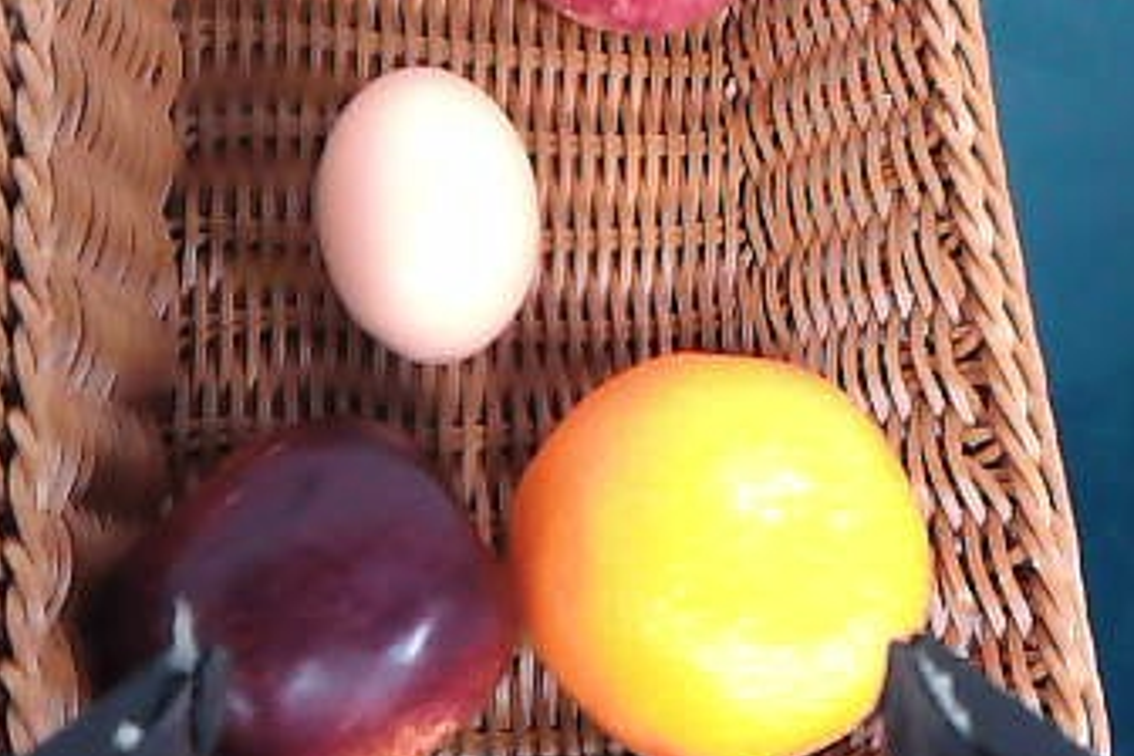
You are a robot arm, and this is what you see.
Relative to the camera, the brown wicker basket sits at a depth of 25.7 centimeters.
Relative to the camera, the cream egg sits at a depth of 29.1 centimeters.
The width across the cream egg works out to 4.4 centimeters.
